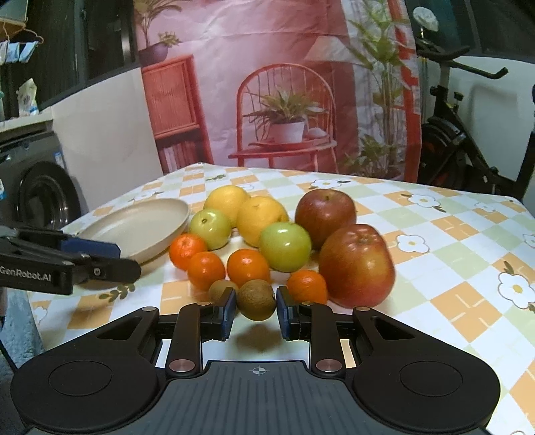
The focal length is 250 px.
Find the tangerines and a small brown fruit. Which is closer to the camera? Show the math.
Tangerines: at (247, 262), depth ≈ 20.8 cm
Small brown fruit: at (256, 299), depth ≈ 13.5 cm
Compare the depths: 13.5 < 20.8
Closer: small brown fruit
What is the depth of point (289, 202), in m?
0.386
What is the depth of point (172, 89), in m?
0.786
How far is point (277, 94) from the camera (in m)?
0.862
